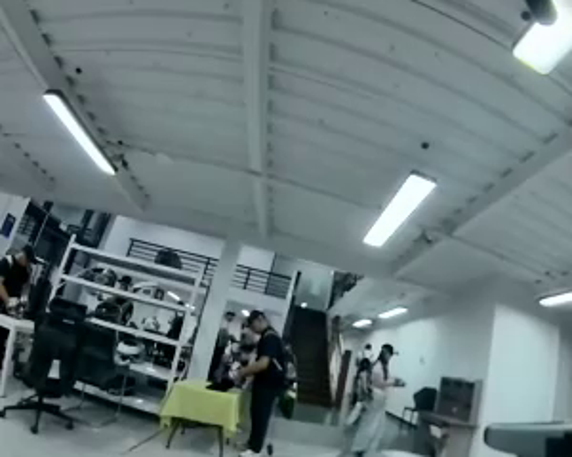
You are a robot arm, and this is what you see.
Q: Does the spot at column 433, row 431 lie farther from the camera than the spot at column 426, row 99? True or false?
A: True
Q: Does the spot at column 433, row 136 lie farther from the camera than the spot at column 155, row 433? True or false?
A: False
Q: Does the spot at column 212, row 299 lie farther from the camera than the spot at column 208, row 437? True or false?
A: True
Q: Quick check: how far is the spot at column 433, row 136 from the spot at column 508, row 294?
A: 2.77 m
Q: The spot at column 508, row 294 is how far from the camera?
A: 3.21 m
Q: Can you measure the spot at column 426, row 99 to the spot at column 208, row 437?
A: 3.88 m
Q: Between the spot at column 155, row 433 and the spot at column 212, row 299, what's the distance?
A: 1.87 m
